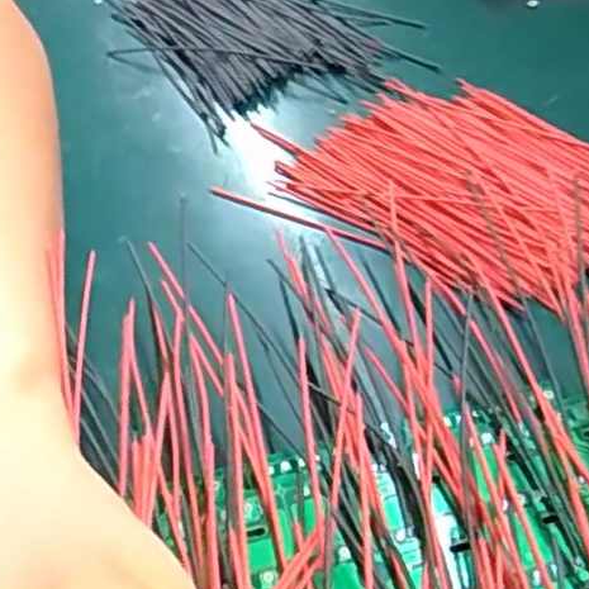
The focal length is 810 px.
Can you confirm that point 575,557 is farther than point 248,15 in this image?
No

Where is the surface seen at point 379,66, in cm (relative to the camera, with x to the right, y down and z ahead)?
(4.1, -11.0, 39.6)

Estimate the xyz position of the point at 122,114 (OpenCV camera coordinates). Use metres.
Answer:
(-0.080, -0.083, 0.380)

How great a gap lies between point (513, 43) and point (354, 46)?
78 millimetres

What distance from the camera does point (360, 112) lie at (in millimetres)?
361

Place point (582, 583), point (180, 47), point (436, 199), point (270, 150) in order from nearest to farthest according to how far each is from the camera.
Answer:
1. point (582, 583)
2. point (436, 199)
3. point (270, 150)
4. point (180, 47)

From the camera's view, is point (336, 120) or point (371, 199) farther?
point (336, 120)

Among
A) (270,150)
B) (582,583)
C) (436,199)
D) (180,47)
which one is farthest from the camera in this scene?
(180,47)

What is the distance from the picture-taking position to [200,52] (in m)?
0.40

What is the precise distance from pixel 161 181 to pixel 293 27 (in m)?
0.12

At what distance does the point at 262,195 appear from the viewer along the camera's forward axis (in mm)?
336

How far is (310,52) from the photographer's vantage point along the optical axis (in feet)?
1.31

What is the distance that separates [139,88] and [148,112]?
0.02 m

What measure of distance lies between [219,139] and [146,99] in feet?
0.16

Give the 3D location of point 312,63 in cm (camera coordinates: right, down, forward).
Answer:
(0.9, -11.1, 39.5)

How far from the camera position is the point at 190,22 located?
1.377 ft

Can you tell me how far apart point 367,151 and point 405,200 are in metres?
0.04

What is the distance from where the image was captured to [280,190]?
13.27 inches

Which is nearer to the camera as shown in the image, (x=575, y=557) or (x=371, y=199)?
(x=575, y=557)

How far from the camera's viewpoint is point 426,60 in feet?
1.30

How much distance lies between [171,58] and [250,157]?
8.7 cm

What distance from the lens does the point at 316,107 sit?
37.4 cm

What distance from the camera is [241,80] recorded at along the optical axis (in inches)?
15.14
